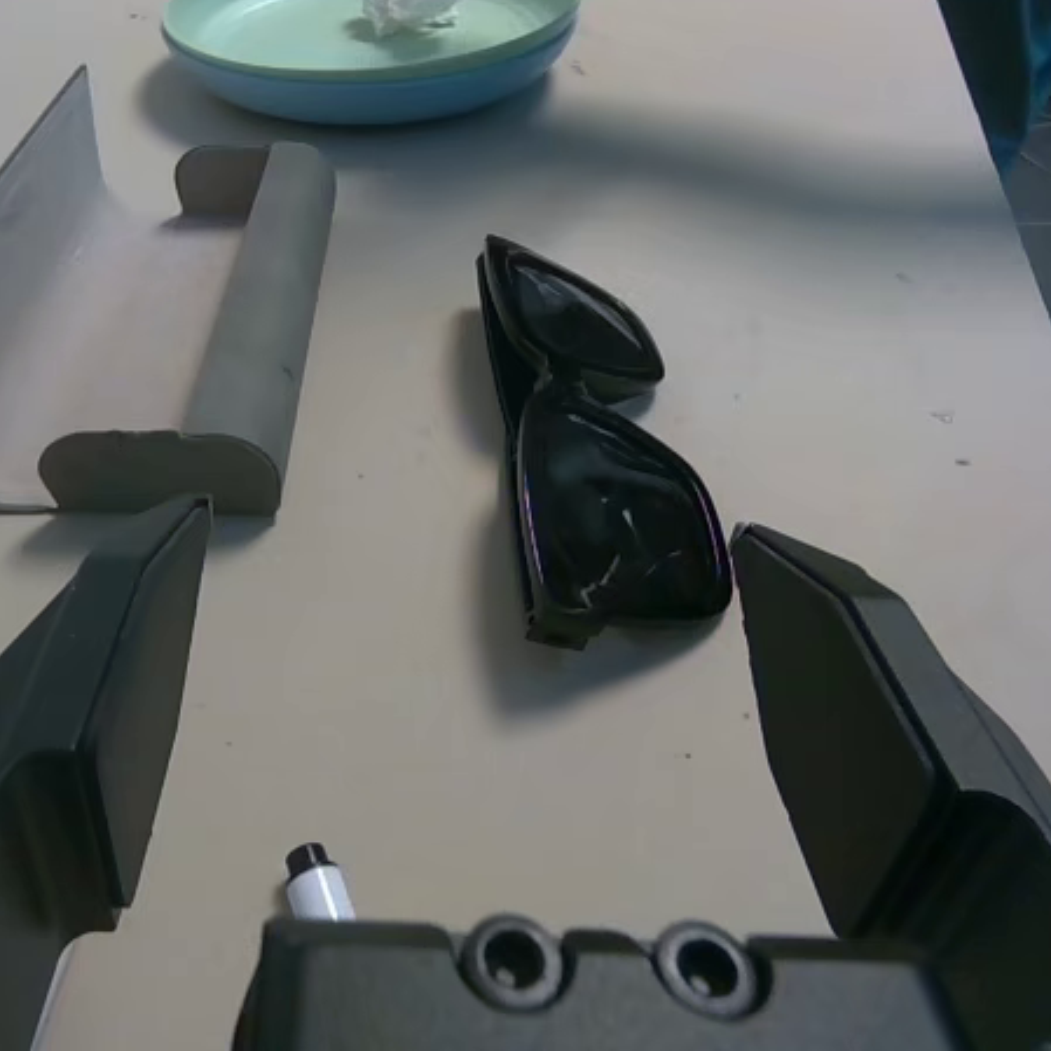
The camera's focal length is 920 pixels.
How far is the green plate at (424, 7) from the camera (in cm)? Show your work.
Physical size ≈ 19.0 cm
Endpoints: (167, 7), (574, 7)
Apparent size = 574 − 167 = 407 px
Distance from the camera = focal length × physical size / apparent size = 920 × 19.0 / 407 = 42.9 cm
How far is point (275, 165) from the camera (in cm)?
30.9
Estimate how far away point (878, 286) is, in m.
0.304
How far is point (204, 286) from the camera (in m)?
0.307
